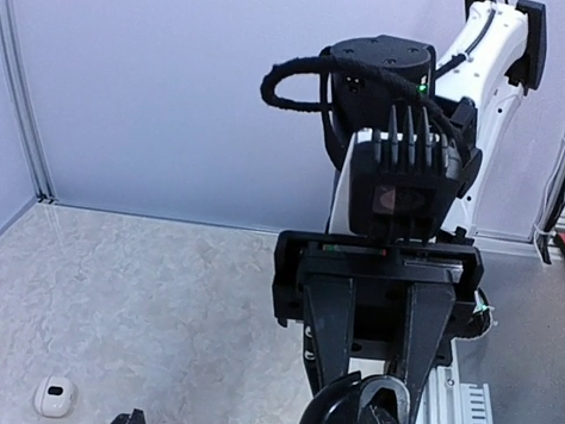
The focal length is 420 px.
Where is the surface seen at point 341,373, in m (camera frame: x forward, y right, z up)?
(0.151, 0.023, -0.061)

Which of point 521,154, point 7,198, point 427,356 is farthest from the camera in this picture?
point 7,198

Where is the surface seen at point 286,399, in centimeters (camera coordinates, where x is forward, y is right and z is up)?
(44.6, 0.7, -21.2)

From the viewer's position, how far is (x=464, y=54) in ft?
1.066

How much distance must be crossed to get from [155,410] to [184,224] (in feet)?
1.206

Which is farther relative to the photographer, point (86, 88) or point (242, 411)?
point (86, 88)

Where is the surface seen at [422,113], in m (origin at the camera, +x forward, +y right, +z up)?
(0.128, 0.045, 0.031)

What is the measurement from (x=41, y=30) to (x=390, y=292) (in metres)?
0.782

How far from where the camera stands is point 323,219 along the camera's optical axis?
0.768m

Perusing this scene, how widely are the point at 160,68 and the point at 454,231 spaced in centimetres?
52.4

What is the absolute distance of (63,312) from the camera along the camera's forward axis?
1.760 feet

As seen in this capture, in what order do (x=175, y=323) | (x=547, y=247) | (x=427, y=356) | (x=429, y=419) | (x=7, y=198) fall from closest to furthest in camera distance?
1. (x=427, y=356)
2. (x=429, y=419)
3. (x=175, y=323)
4. (x=547, y=247)
5. (x=7, y=198)

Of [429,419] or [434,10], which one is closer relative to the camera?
[429,419]

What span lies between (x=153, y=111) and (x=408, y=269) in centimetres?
63.6

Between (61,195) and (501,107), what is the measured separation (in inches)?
34.05

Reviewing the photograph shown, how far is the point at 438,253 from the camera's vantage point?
0.620 feet

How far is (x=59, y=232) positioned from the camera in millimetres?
695

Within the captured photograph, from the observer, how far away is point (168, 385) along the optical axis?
1.488ft

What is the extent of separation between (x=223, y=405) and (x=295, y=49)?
1.657 ft

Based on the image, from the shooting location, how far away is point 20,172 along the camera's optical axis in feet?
2.526

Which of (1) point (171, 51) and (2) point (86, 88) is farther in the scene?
(2) point (86, 88)

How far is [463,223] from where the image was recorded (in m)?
0.447

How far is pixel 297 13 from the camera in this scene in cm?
58.2
